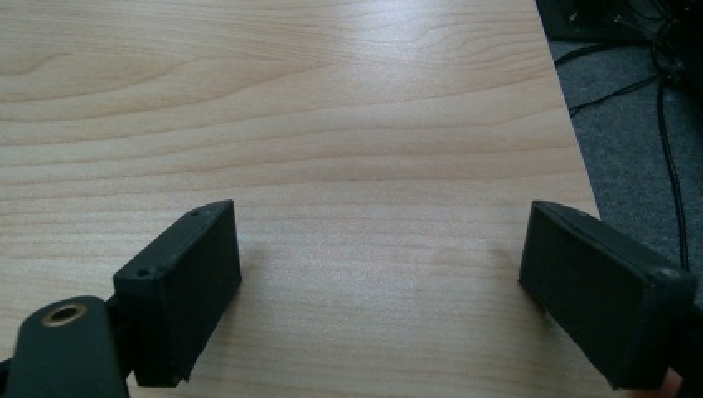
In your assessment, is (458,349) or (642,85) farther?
(642,85)

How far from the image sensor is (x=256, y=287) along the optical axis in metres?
0.10

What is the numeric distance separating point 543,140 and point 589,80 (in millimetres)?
1238

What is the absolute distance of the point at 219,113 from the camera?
13.1cm

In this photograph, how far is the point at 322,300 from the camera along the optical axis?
9.9 cm

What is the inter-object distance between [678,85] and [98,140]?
1493 millimetres

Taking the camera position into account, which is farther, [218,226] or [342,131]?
[342,131]

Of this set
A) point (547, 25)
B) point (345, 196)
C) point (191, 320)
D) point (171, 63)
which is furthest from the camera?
point (547, 25)

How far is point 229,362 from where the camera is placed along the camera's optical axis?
9.2cm

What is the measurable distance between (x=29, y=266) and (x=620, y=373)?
14.6 centimetres

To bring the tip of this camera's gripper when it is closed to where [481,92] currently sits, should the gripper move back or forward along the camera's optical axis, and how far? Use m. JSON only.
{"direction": "forward", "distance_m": 0.024}

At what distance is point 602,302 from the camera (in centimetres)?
6.6

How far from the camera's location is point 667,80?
1.10 metres

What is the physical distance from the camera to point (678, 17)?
1.15m

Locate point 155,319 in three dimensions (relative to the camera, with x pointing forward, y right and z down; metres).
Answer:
(0.060, -0.033, 0.020)

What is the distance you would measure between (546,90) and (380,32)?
0.231ft

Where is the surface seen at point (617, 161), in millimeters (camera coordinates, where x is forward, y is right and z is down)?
(966, 720, -100)

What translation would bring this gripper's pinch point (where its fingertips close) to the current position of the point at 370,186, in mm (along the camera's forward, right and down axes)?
(4, -2, -10)

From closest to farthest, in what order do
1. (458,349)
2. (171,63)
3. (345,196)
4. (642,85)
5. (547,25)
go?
1. (458,349)
2. (345,196)
3. (171,63)
4. (642,85)
5. (547,25)

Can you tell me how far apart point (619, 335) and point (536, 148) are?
0.07 m

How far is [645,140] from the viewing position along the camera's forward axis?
999 millimetres

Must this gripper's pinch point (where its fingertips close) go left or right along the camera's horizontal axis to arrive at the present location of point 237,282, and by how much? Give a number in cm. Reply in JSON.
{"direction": "left", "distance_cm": 4.0}

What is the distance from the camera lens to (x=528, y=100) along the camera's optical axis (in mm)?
134

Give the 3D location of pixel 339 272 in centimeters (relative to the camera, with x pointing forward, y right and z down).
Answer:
(10.3, -0.3, 2.1)

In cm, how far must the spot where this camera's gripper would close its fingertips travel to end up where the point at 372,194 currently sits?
0.8

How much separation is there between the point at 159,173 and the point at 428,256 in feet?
0.30

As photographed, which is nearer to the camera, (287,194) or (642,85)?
(287,194)
